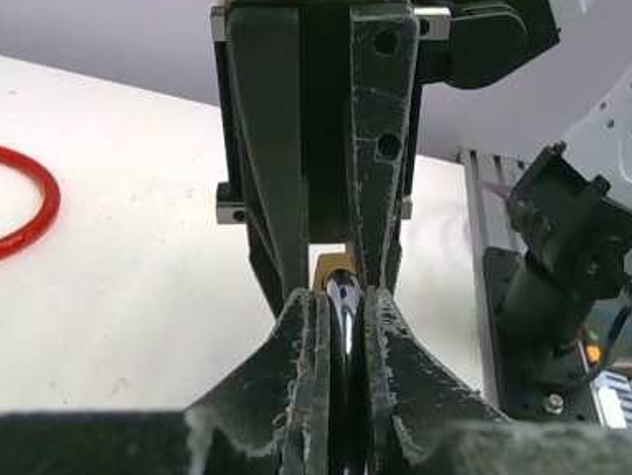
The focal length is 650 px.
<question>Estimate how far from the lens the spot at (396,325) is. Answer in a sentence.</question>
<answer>Relative to the camera, the spot at (396,325) sits at a depth of 11.5cm.</answer>
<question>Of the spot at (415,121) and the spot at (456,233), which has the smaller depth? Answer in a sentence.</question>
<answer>Between the spot at (415,121) and the spot at (456,233), the one closer to the camera is the spot at (415,121).</answer>
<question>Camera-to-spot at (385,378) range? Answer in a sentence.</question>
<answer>The spot at (385,378) sits 9.1cm from the camera.</answer>
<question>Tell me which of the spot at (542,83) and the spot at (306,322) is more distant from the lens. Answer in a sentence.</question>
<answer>When the spot at (542,83) and the spot at (306,322) are compared by camera distance, the farther is the spot at (542,83).</answer>
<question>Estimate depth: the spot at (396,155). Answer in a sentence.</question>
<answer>The range from the camera to the spot at (396,155) is 20.7cm.</answer>
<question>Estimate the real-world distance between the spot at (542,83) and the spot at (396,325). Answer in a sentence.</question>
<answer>The estimated distance from the spot at (396,325) to the spot at (542,83) is 67.1cm.</answer>
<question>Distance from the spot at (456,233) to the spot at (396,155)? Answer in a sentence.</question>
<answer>As the crow flies, the spot at (396,155) to the spot at (456,233) is 41.9cm.</answer>
